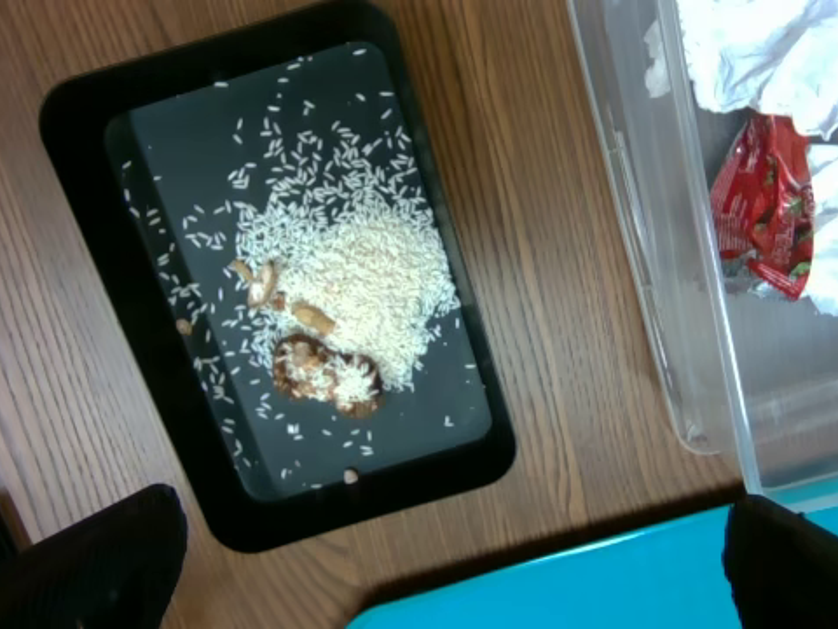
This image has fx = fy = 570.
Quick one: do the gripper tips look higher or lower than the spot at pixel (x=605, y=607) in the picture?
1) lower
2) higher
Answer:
2
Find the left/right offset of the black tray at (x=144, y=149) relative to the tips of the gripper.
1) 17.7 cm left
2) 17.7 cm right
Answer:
1
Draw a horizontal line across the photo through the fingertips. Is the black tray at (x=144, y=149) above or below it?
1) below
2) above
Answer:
2
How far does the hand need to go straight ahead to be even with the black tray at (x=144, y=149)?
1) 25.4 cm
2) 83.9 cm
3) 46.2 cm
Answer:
1
